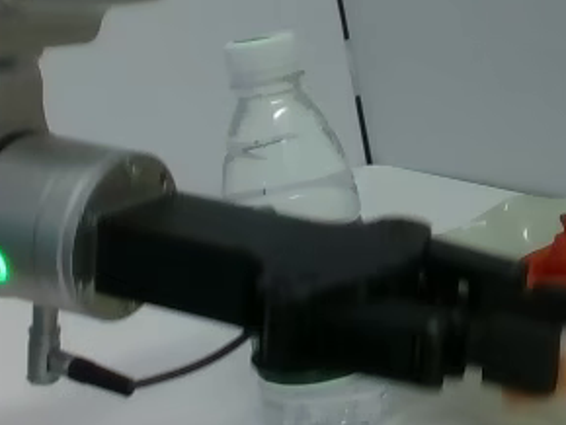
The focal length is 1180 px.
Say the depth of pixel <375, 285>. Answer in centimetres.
35.4 cm

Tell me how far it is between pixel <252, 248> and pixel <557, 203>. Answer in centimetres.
29.1 cm

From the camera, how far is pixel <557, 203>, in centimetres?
61.2 cm

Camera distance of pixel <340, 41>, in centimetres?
99.6 cm

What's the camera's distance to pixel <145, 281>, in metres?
0.379 m

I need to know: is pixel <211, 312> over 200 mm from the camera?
yes

